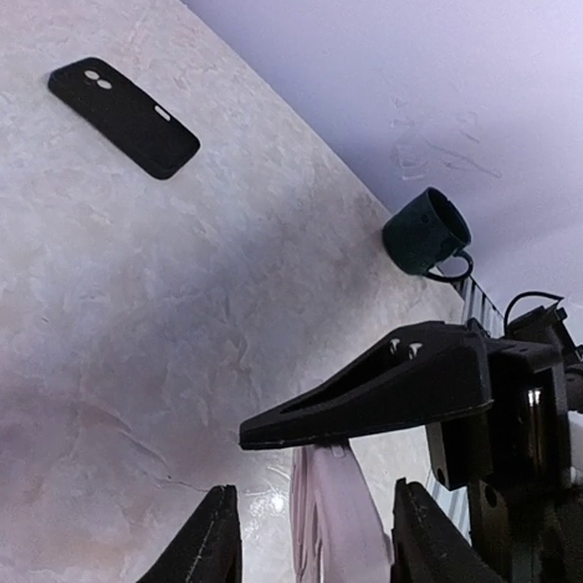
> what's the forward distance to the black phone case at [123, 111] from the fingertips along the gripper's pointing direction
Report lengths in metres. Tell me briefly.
Roughly 0.320 metres ahead of the tips.
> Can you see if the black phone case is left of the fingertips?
Yes
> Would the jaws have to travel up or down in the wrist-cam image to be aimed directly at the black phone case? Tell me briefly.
Needs to go up.
